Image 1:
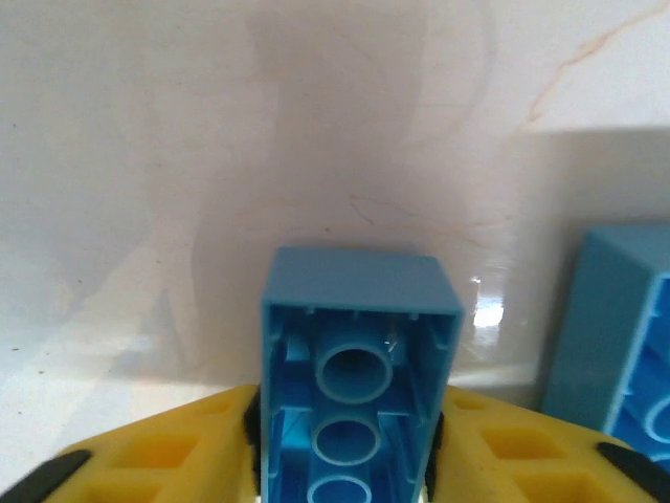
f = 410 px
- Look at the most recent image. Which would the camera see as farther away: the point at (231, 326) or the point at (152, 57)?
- For the point at (231, 326) versus the point at (152, 57), the deeper object is the point at (231, 326).
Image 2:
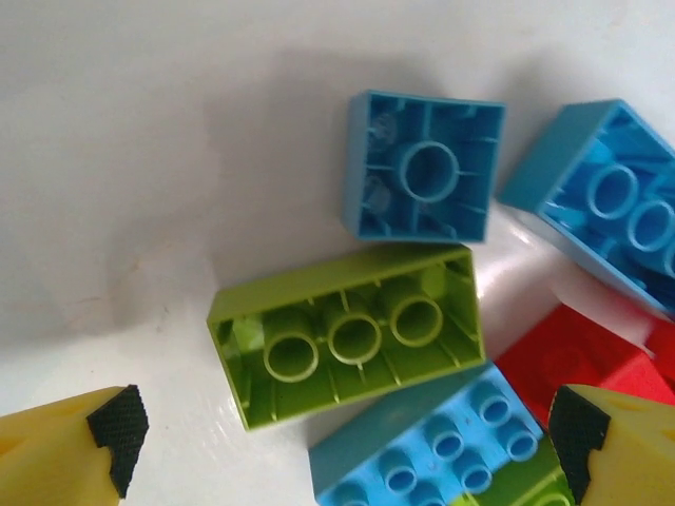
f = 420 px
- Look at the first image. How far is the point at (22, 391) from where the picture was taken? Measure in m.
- From where the picture was taken, the point at (22, 391) is about 0.100 metres away.
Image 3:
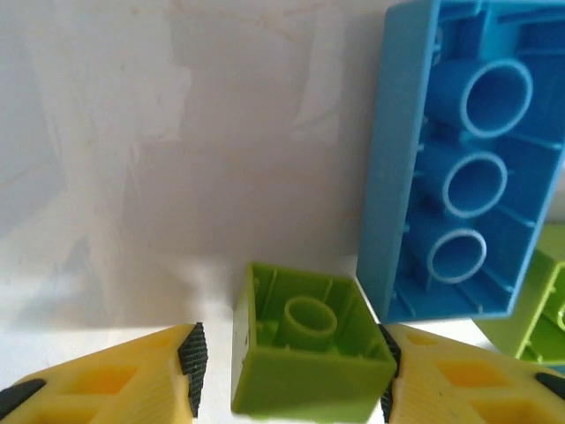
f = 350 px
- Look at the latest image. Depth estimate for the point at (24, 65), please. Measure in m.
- The point at (24, 65) sits 0.068 metres from the camera.
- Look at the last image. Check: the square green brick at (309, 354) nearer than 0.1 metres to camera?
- yes
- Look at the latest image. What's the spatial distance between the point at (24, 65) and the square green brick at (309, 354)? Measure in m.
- The 3D distance between the point at (24, 65) and the square green brick at (309, 354) comes to 0.081 metres.
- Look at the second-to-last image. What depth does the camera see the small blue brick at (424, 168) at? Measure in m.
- The camera sees the small blue brick at (424, 168) at a depth of 0.099 metres.
